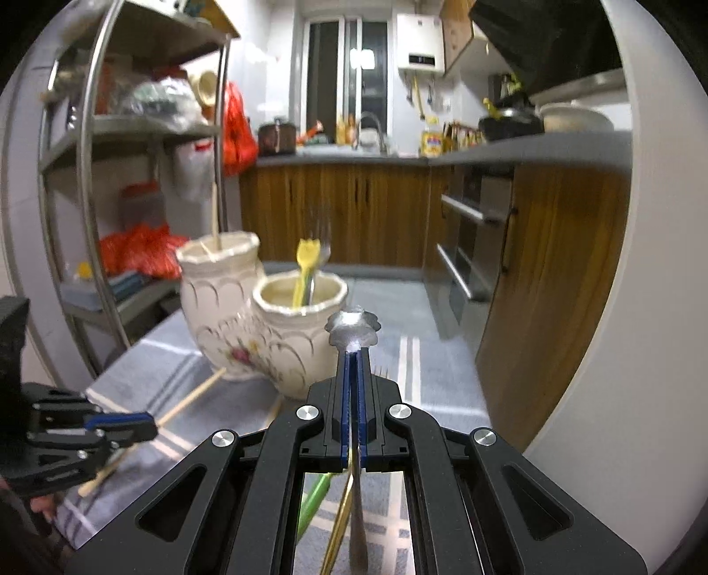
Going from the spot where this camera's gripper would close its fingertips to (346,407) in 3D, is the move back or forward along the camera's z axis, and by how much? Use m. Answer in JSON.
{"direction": "back", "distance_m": 0.044}

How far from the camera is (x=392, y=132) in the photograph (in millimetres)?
1815

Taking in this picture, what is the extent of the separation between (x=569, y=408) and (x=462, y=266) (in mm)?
747

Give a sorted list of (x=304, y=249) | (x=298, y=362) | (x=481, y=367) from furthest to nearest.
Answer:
(x=481, y=367) → (x=304, y=249) → (x=298, y=362)

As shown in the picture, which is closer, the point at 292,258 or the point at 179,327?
the point at 179,327

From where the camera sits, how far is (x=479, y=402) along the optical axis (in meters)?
0.228

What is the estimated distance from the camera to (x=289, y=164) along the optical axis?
147.4cm

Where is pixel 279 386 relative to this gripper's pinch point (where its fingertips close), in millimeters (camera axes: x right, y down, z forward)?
(-69, 48, 100)

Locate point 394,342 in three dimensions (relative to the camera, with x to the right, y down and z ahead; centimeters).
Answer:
(4.5, 5.7, 31.2)

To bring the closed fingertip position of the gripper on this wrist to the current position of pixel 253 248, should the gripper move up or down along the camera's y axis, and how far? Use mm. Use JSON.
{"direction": "up", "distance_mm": 75}

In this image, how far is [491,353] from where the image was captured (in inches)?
22.94

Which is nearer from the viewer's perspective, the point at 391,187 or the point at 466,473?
the point at 466,473

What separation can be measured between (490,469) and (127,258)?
2.541ft

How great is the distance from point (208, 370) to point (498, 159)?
25.72 inches

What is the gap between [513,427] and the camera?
16.40 inches

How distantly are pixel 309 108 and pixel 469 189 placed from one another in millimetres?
1801

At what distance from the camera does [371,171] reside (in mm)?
1464

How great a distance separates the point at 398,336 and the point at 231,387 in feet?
0.649

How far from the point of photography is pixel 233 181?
1.492 metres

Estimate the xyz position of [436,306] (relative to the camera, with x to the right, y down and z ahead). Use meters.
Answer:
(0.388, 0.065, 1.259)

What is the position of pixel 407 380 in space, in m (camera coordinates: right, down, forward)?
(0.051, 0.087, 0.258)

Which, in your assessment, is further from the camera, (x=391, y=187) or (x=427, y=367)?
(x=391, y=187)

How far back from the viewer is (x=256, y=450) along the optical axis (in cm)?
6.7

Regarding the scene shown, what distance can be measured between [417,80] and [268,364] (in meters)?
2.226

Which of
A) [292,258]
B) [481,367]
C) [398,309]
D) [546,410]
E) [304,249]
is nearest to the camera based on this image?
[304,249]

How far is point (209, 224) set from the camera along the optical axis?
50.33 inches

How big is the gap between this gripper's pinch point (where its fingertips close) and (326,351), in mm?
85
